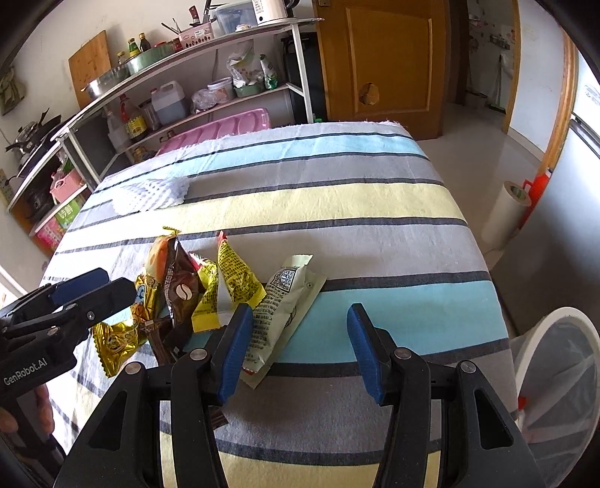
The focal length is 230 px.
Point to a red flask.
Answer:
[538, 188]

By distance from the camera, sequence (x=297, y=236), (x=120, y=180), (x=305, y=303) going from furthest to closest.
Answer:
(x=120, y=180) > (x=297, y=236) > (x=305, y=303)

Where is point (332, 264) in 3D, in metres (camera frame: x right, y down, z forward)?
(0.022, 0.008, 0.150)

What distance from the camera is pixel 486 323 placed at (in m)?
0.10

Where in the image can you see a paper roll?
(506, 214)

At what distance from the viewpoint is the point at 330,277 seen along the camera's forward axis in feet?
0.47

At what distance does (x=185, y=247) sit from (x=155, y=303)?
0.06m

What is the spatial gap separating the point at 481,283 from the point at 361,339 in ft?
0.34

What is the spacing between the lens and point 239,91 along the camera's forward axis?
89.7 centimetres

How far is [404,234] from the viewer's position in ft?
0.51

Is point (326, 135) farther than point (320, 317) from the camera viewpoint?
Yes

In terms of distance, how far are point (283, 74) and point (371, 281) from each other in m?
1.26

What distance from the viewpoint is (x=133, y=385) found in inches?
2.10

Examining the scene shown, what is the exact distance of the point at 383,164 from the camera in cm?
21.1

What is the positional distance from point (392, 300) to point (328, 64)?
1.06 metres

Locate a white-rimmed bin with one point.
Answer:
(555,375)

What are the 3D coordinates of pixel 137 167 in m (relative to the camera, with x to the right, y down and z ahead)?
(-0.296, -0.155, 0.327)

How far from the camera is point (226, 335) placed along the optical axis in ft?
0.29

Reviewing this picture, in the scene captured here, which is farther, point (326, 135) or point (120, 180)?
point (120, 180)

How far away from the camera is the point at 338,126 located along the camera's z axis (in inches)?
10.77
